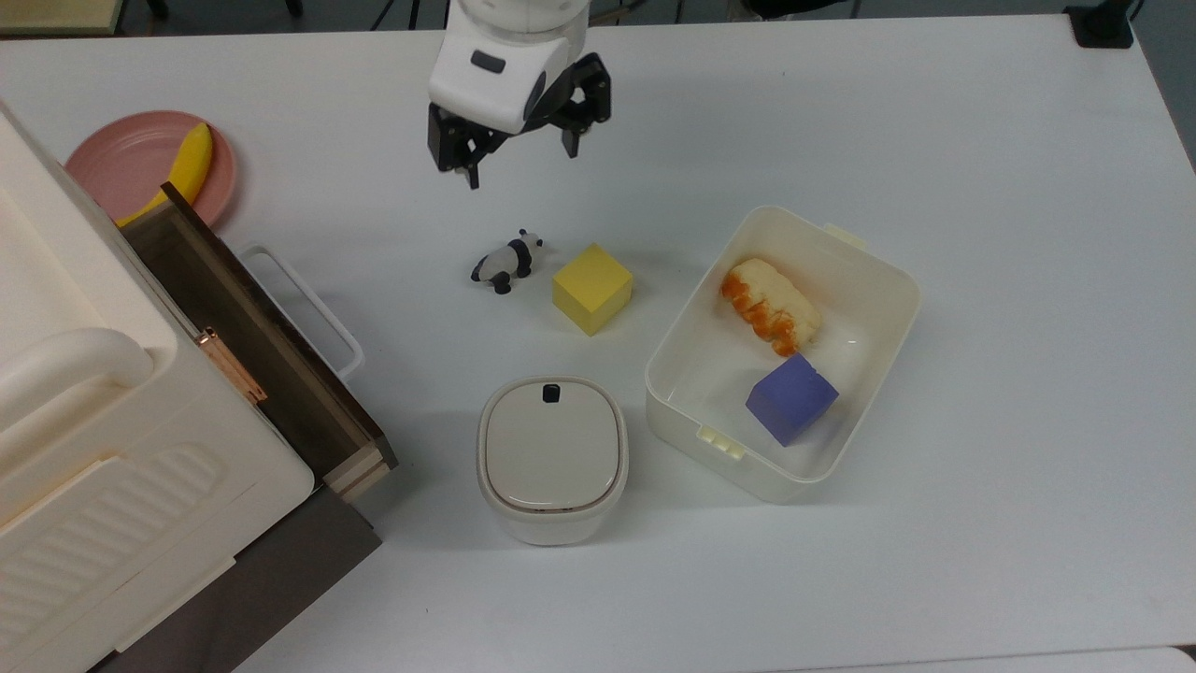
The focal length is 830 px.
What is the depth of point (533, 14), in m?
0.50
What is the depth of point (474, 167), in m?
0.68
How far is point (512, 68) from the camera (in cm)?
51.5
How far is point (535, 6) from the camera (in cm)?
49.2
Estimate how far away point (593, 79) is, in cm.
64.2
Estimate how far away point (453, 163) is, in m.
0.67
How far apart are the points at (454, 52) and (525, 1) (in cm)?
5.8
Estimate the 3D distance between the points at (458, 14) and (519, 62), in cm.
4.9
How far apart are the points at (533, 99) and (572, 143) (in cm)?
18.1
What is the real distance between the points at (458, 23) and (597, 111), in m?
0.18
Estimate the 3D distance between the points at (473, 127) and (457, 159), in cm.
2.9
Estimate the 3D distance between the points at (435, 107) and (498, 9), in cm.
14.1
